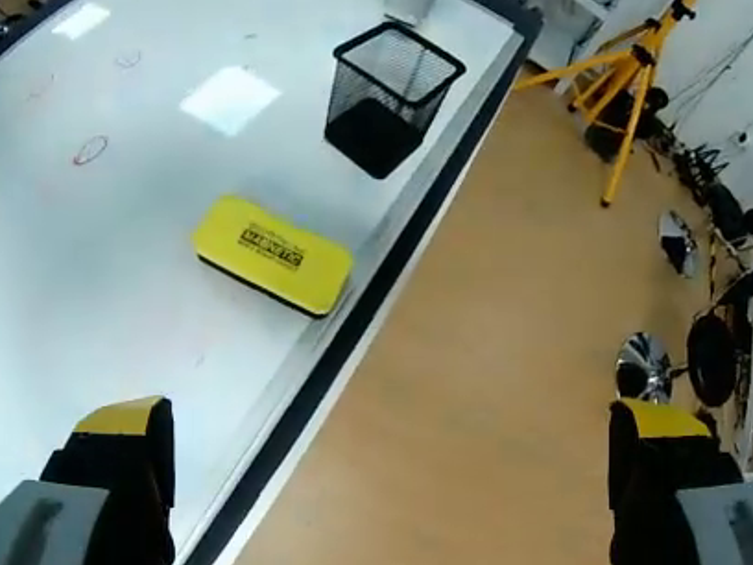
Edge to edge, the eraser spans 5.3 cm.
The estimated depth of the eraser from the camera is 25.4 cm.
